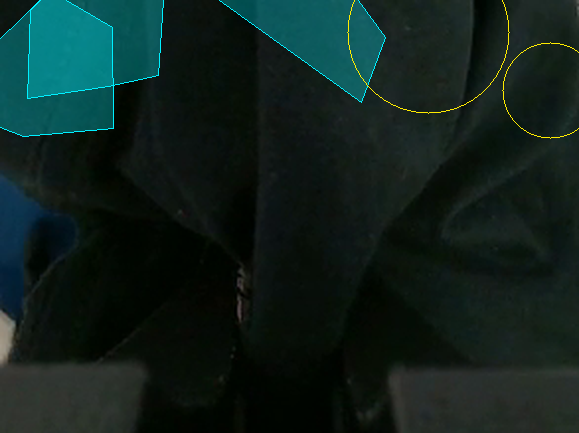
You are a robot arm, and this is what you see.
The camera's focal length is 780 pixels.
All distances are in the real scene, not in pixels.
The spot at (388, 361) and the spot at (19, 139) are 7.0 centimeters apart.
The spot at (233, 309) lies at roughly 9.7 centimeters from the camera.
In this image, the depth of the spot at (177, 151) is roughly 11.2 centimeters.
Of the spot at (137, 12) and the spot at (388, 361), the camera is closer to the spot at (388, 361).
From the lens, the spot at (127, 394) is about 4.1 centimeters away.
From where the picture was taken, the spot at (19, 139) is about 11.9 centimeters away.
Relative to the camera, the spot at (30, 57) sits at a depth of 11.8 centimeters.
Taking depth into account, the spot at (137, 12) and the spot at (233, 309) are 4.8 centimeters apart.
